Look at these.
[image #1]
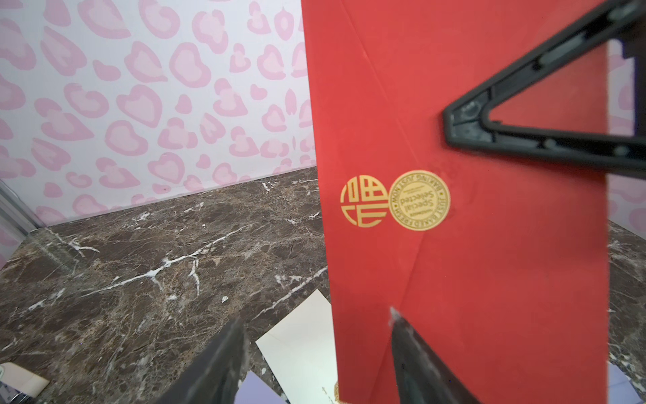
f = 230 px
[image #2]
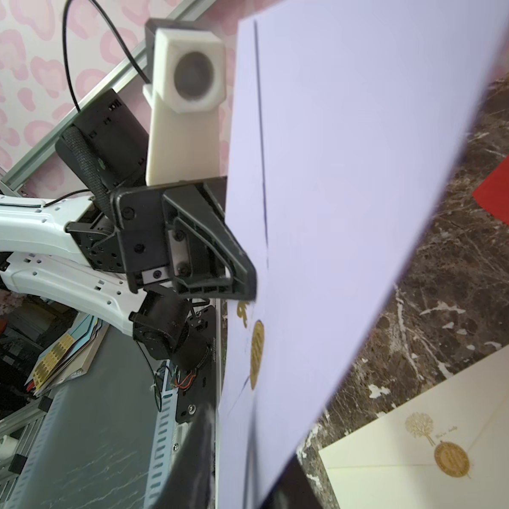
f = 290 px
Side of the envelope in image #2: right.
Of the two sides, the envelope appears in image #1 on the right.
